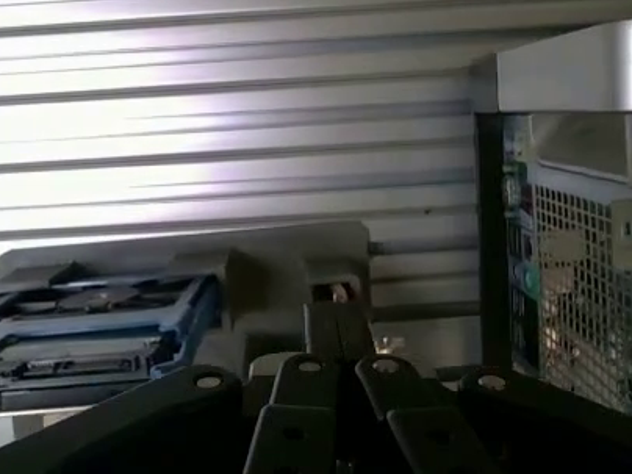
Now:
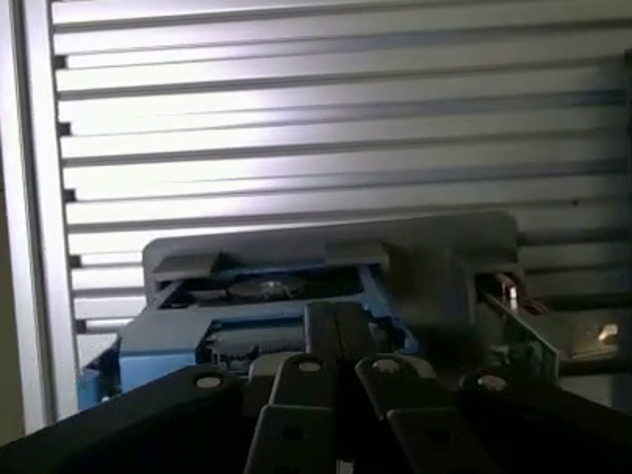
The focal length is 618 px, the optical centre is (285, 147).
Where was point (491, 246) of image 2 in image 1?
[345, 255]
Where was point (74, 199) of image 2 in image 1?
out of view
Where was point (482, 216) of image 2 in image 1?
[337, 226]
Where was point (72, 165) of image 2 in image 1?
out of view
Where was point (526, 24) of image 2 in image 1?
[379, 36]
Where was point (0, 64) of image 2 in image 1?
out of view
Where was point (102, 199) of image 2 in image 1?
out of view
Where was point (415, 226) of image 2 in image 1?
[270, 235]
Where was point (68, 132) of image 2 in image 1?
out of view
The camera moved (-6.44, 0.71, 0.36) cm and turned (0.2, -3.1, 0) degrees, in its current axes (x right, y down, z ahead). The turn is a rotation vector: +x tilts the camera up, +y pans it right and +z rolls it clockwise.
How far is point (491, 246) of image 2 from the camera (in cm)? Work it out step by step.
In image 1: (345, 255)
Lens distortion: small
Without the rotation = (345, 255) rotated by (-0.2, 3.1, 0) degrees = (379, 258)
Parallax in x = 379 - 491 = -112 px
Pixels from centre = 379 - 285 = 94 px
Depth = (focal length × move right - pixels from centre × move ahead) / parallax = (618 × (-6.44) - 94 × 0.36) / (-112) = (-3979.92 - 33.84) / (-112) = -4013.76 / (-112) = 35.8 cm
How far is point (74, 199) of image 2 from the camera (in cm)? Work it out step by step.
In image 1: out of view, so can't triangulate
Depth by eye ≈ 37.4 cm
